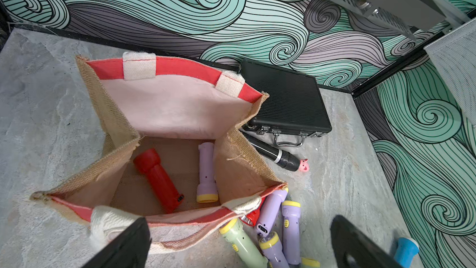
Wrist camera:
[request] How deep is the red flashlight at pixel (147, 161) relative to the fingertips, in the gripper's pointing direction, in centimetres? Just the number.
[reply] 23
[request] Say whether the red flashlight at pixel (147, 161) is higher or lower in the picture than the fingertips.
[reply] higher
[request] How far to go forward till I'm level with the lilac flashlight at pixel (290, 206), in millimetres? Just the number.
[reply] 250
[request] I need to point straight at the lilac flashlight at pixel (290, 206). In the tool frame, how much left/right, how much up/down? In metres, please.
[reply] right 0.12, then down 0.30
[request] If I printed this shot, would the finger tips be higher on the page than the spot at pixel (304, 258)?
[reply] yes
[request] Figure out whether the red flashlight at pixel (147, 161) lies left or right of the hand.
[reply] left
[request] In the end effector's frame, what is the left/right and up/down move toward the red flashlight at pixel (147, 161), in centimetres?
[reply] left 18, then down 15
